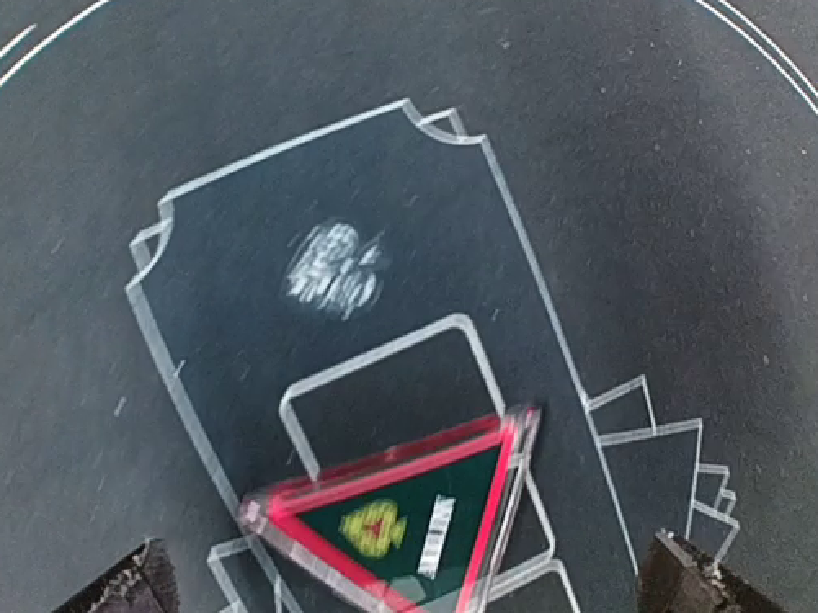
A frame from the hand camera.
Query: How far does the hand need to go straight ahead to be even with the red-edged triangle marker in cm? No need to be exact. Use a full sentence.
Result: To be level with the red-edged triangle marker, the gripper must still advance 2 centimetres.
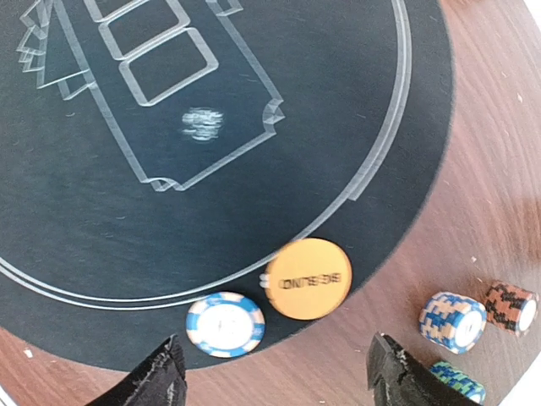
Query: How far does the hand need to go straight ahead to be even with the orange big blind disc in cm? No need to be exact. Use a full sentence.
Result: To be level with the orange big blind disc, the gripper must still advance 6 centimetres.
